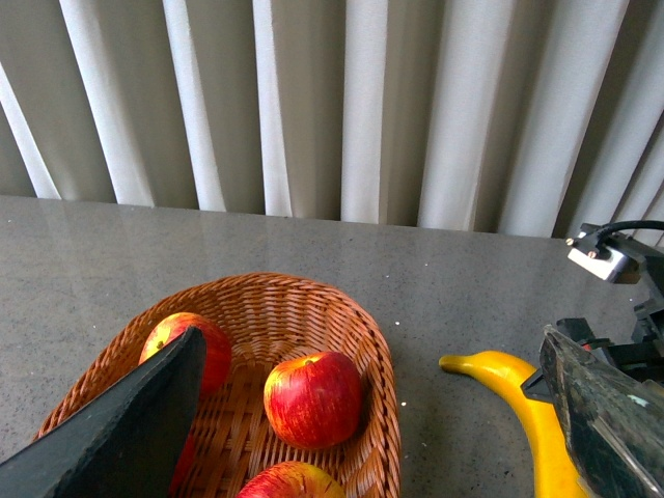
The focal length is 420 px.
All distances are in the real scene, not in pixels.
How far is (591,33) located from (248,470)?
1.971 ft

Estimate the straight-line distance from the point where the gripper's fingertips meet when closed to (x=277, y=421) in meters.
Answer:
0.214

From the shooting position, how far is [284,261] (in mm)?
590

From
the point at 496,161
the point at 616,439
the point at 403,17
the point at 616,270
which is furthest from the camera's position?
the point at 496,161

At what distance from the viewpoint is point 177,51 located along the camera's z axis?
1.850 feet

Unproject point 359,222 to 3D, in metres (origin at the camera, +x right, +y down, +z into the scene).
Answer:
(0.047, -0.054, 0.696)

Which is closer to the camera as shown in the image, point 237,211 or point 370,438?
point 370,438

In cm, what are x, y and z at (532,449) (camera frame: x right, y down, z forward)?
(16.1, 15.6, 32.7)

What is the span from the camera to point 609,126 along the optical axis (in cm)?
57.7

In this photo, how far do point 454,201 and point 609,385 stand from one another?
60.1 cm

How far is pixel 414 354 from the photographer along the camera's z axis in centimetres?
43.9

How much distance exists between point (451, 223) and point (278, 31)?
0.383 meters

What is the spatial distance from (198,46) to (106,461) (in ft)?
1.982

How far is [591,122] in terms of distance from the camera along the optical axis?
58.4 cm

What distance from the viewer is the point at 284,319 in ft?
1.416

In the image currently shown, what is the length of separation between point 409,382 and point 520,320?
6.91 inches

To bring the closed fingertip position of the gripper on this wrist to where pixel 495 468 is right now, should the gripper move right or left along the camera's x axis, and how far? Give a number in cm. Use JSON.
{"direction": "right", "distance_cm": 12.4}

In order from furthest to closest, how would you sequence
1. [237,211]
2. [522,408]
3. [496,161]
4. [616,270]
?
[237,211]
[496,161]
[522,408]
[616,270]

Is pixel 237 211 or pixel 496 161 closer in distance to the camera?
pixel 496 161

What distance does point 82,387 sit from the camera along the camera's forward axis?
12.19 inches

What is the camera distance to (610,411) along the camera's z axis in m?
0.076

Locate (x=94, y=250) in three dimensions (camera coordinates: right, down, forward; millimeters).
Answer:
(-354, -6, 615)

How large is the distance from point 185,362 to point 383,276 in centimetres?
48.4

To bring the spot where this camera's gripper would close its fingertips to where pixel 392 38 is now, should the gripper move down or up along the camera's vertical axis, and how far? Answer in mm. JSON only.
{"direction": "up", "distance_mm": 298}

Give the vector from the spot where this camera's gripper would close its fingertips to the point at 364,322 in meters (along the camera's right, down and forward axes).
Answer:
(0.021, 0.039, 0.267)

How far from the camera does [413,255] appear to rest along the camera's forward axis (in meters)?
0.610

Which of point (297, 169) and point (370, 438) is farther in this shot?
point (297, 169)
